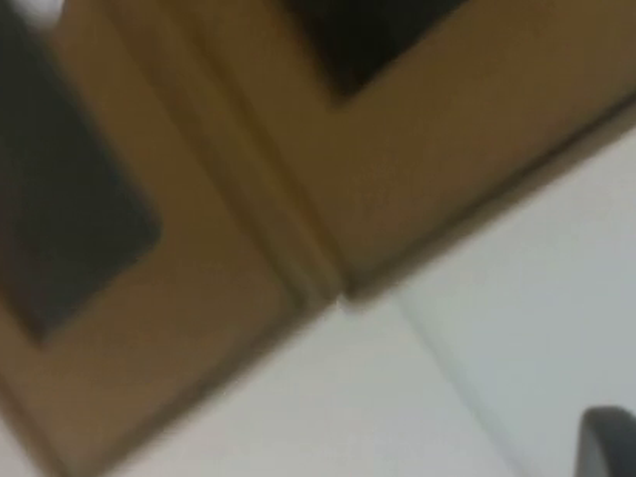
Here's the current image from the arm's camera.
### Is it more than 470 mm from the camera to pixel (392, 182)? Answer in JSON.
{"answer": false}

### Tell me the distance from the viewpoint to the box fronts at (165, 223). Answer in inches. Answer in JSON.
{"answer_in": 12.2}

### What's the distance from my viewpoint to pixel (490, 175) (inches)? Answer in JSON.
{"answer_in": 10.3}

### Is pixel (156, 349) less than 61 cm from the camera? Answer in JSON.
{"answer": true}

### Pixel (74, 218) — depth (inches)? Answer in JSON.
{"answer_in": 12.8}

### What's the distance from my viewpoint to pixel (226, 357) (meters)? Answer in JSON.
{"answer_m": 0.313}

